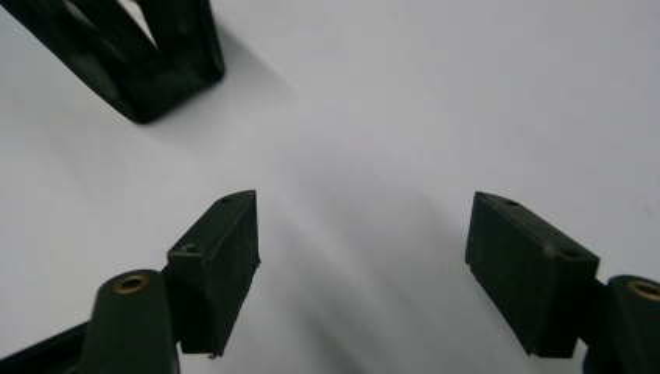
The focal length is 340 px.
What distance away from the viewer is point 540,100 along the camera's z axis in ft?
0.575

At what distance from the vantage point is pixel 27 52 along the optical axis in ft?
0.669

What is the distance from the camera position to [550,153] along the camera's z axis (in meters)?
0.159

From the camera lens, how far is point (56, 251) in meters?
0.140

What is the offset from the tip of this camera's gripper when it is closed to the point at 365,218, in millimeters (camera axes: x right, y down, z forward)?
(6, 7, 32)

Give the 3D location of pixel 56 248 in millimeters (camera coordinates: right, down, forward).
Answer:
(-114, 26, 140)

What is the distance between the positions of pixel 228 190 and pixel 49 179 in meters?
0.086

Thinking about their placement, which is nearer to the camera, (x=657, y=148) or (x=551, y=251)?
(x=551, y=251)

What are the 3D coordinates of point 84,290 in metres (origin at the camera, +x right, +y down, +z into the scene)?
(-0.096, 0.041, 0.131)

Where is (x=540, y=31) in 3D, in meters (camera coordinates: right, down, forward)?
(0.127, -0.093, 0.202)

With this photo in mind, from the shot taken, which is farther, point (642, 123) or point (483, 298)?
point (642, 123)

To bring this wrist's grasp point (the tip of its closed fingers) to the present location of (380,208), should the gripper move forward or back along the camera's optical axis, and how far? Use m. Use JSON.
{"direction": "forward", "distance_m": 0.034}

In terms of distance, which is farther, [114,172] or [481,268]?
[114,172]

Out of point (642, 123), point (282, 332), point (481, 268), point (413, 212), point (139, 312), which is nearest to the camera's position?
point (139, 312)

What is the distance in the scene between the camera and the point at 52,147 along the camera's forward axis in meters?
0.167

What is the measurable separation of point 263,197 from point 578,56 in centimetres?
19.2

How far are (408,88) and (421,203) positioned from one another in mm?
69

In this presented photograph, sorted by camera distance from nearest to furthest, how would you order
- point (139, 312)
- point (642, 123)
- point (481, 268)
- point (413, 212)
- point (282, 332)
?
point (139, 312)
point (481, 268)
point (282, 332)
point (413, 212)
point (642, 123)

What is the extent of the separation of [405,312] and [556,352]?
5.9 centimetres

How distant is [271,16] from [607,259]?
218 mm

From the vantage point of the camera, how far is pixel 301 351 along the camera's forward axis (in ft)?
0.392

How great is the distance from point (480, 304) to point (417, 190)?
52 mm

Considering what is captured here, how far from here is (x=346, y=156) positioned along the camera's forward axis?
0.525 feet

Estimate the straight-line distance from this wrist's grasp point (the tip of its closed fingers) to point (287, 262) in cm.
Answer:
4.2

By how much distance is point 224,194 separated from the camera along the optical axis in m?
0.151

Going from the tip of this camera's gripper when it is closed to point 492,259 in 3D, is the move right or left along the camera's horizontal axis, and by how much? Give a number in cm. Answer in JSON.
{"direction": "right", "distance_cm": 3.3}

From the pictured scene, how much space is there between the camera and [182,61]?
16.4 cm
